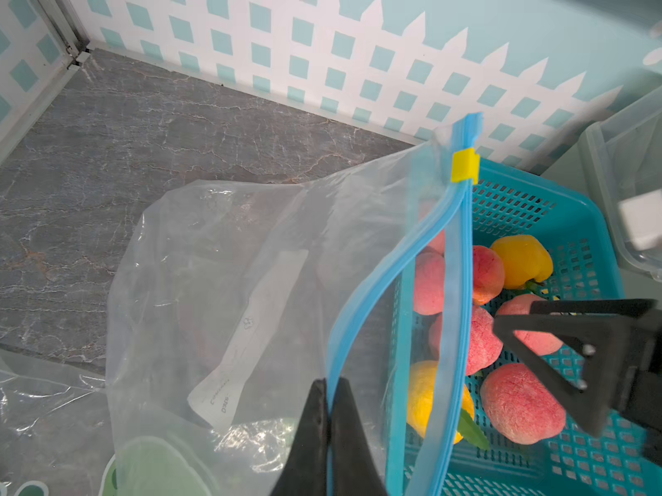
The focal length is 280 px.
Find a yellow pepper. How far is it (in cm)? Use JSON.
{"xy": [525, 257], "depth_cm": 35.2}
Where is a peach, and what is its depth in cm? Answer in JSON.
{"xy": [489, 267], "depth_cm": 33.2}
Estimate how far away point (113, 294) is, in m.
0.301
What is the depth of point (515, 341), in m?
0.215
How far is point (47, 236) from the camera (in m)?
0.311
